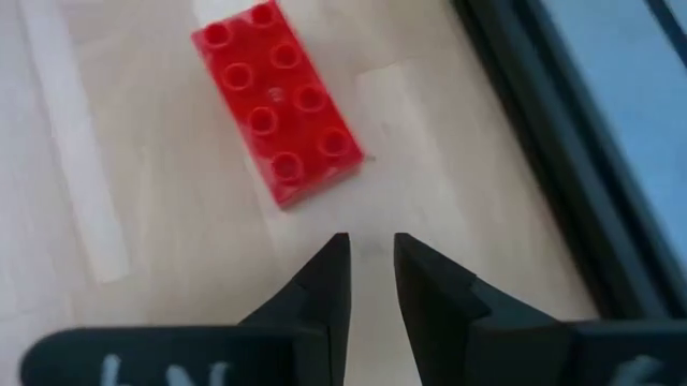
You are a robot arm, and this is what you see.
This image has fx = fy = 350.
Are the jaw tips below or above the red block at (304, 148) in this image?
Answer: The jaw tips appear below the red block at (304, 148) in the image.
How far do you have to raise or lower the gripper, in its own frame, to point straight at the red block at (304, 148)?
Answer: The gripper should go 3.0 cm up.
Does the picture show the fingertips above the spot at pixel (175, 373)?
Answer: Yes.
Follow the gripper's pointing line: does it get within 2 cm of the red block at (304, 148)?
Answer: No
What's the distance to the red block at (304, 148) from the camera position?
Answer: It's roughly 11.0 cm from the lens.
